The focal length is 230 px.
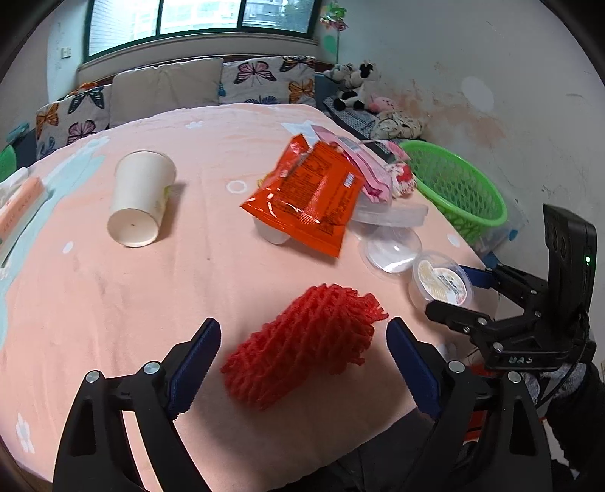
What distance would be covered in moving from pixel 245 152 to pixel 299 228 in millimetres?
224

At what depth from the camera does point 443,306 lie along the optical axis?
15.1 centimetres

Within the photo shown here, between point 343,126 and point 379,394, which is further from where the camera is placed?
point 343,126

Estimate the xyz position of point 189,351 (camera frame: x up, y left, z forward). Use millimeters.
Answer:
(-37, 44, 78)

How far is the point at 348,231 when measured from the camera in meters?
0.248

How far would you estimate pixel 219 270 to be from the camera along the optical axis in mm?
188

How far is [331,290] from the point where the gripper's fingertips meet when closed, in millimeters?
27

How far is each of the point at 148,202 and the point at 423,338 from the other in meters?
0.268

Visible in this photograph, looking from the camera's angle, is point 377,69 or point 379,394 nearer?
point 379,394

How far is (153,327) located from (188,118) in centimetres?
47.7

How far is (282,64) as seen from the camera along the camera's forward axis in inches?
36.55

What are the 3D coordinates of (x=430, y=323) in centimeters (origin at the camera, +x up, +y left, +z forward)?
(-6.2, -12.0, 18.9)

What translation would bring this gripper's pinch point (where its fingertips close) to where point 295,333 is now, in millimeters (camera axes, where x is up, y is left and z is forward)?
(-9, 4, -3)

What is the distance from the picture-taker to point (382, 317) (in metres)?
0.151

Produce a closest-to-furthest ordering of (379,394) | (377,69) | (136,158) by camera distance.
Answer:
1. (379,394)
2. (136,158)
3. (377,69)

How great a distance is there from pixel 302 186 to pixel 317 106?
1.411 metres

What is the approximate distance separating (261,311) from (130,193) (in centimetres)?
15.4

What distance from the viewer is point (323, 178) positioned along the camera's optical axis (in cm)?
19.6

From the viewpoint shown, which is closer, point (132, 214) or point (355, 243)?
point (132, 214)

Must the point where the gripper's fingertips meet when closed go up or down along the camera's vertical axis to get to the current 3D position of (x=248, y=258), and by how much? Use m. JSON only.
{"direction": "up", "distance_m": 0.034}

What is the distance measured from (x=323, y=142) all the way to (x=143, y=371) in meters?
0.226

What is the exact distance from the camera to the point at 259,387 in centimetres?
12.3

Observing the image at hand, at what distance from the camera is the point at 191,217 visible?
22.1cm

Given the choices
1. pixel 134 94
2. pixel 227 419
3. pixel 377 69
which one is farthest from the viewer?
pixel 377 69

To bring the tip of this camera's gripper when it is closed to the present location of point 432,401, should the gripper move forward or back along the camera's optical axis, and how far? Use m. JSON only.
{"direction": "back", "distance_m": 0.073}

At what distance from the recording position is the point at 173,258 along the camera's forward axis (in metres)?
0.185

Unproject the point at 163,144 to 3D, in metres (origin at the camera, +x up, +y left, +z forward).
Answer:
(0.202, 0.246, 0.325)
